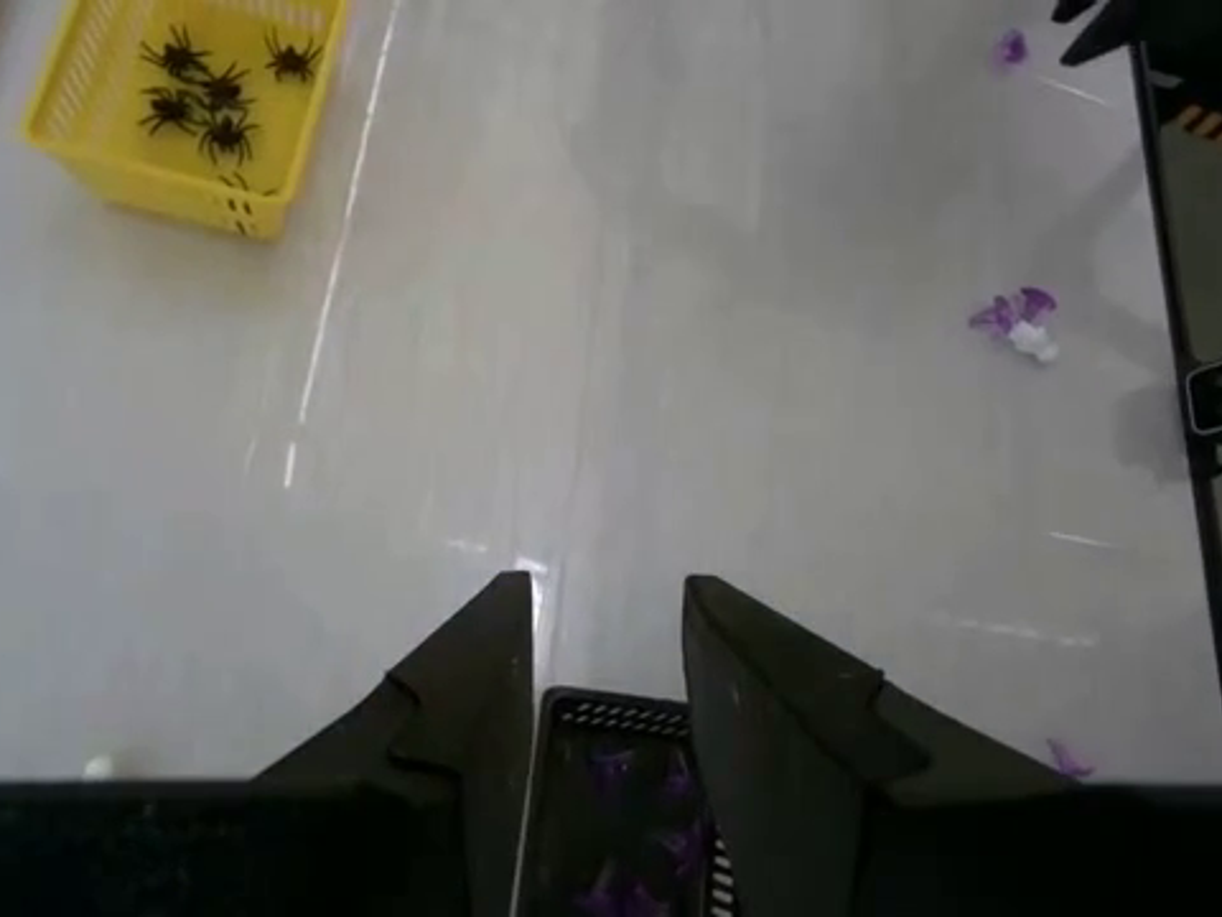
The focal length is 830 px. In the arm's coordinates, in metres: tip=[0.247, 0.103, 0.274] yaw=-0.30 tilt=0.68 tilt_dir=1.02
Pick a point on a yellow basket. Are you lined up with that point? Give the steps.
Yellow basket: at (154, 174)
Spot straight below the gripper: (442, 694)
Error right in the picture ≈ -0.135 m
Error up in the picture ≈ 0.209 m
Picture right, in the arm's axes = (cos(yaw), sin(yaw)) = (cos(-0.30), sin(-0.30)) = (0.955, -0.296)
Picture up, in the arm's axes = (-sin(yaw), cos(yaw)) = (0.296, 0.955)
Move = error right · picture right + error up · picture up = -0.135 · (0.955, -0.296) + 0.209 · (0.296, 0.955) = (-0.067, 0.240) m
New position = tip + move = (0.247, 0.103) + (-0.067, 0.240) = (0.180, 0.343) m
Distance to move = √((-0.067)² + 0.240²) = 0.249 m
Lined up (within 0.02 m)? 0.249 ≥ 0.02, so no
